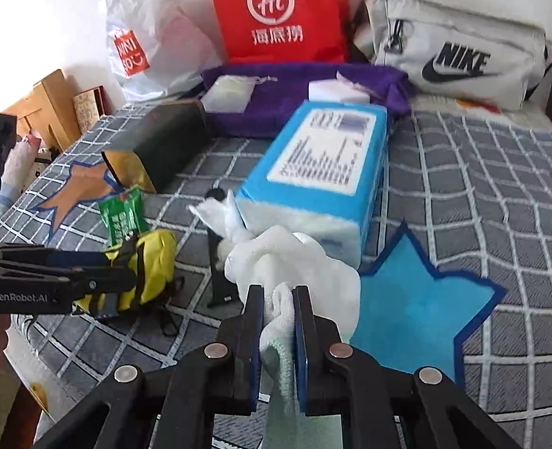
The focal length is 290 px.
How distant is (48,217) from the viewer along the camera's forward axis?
1.065 ft

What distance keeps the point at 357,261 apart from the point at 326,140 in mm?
100

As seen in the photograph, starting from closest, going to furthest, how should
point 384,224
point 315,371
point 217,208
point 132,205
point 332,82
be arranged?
point 315,371 < point 384,224 < point 217,208 < point 132,205 < point 332,82

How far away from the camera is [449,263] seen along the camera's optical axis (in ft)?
0.615

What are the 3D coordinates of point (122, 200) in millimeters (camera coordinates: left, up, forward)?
(176, 27, 300)

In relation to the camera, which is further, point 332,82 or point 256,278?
point 332,82

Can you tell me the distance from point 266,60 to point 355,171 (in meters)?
0.394

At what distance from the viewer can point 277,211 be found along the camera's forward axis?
0.193 meters

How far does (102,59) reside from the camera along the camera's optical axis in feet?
2.255

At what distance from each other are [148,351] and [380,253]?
191 millimetres

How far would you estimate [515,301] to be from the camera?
156mm

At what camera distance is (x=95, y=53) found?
2.204ft

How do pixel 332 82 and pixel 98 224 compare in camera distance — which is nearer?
pixel 98 224

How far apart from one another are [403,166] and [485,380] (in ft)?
0.721

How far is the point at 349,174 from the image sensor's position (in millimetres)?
196

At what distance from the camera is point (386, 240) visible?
0.725 ft

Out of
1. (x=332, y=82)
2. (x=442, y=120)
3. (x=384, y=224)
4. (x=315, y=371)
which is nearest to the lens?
(x=315, y=371)

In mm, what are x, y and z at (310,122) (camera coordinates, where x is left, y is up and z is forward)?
(-31, 92, 250)

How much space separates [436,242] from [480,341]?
0.089 meters

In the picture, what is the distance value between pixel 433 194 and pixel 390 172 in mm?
50

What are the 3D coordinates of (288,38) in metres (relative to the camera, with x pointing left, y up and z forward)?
(-0.021, 0.322, 0.432)

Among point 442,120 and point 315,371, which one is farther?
point 442,120

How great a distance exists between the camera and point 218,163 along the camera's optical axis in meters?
0.331
